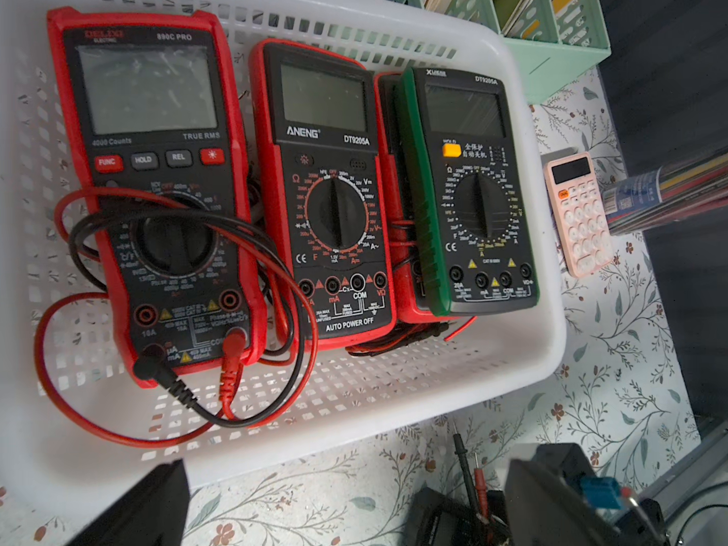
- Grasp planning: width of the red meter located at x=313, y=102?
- 8.1 cm
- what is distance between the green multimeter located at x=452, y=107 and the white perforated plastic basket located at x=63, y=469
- 29.9 cm
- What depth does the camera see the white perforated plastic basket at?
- 15.1 cm
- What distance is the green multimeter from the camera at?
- 24.8 cm
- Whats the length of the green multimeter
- 16.8 cm
